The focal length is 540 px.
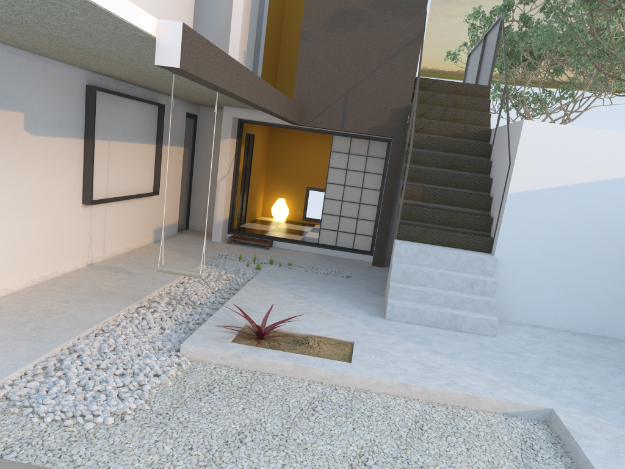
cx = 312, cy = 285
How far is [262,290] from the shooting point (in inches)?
243

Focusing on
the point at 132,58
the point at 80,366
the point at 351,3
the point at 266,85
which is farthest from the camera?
the point at 351,3

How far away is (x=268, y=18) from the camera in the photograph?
32.3 feet

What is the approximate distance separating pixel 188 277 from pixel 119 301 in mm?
1427

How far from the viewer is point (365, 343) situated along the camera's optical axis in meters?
4.87

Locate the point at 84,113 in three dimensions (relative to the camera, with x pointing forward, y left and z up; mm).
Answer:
(5848, 2474, 1861)

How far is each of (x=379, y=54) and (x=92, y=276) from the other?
5061 millimetres

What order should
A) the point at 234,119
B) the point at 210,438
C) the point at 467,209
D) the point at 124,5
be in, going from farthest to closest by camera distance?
the point at 234,119 > the point at 467,209 > the point at 210,438 > the point at 124,5

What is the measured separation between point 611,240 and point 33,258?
6125mm

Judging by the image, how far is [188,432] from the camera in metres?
3.22

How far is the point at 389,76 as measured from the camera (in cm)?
788

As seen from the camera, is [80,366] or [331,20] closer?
[80,366]

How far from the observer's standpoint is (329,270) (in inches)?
312

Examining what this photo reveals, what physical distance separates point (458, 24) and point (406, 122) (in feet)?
42.8

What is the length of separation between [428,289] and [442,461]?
2832 mm

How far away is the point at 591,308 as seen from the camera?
617 centimetres

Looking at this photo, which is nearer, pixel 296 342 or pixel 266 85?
pixel 296 342

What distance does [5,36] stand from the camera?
3999 mm

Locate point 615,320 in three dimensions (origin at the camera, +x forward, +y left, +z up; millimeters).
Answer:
(6173, -3472, -406)

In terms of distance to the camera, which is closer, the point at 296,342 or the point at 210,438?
the point at 210,438

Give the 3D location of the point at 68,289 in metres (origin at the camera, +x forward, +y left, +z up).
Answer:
(5.45, 2.47, -0.04)

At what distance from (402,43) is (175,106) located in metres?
3.53

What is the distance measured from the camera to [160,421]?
3.30m
